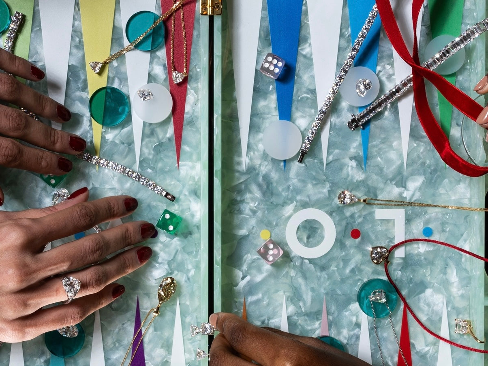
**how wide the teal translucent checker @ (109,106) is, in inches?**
1.2

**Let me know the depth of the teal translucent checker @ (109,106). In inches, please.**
18.1

